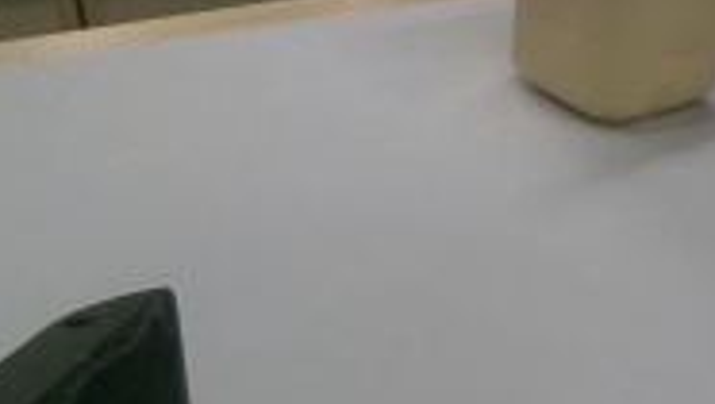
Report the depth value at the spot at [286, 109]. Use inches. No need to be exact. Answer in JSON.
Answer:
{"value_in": 15}
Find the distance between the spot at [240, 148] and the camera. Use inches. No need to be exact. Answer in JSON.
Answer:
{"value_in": 14}
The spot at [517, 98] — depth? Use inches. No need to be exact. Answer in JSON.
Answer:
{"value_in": 15}
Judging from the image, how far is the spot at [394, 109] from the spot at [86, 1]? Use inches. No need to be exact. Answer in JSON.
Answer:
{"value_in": 49}
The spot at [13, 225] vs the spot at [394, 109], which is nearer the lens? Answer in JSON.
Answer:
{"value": "spot at [13, 225]"}
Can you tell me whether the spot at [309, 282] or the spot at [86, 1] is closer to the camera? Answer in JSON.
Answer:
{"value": "spot at [309, 282]"}
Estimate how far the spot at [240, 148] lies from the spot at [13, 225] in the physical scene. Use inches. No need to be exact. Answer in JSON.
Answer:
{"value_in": 3}
